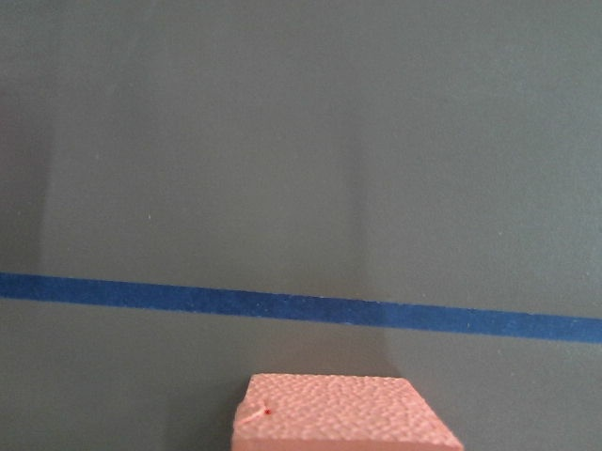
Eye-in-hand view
1. What is the distance between the camera and pixel 296,56? No need to be exact.
Approximately 18 cm.
2. Calculate the distance from pixel 182,180 to pixel 212,40. No need to be exact.
Approximately 6 cm.
3. How far does the camera sit from pixel 182,180? No need to be exact.
Approximately 18 cm.
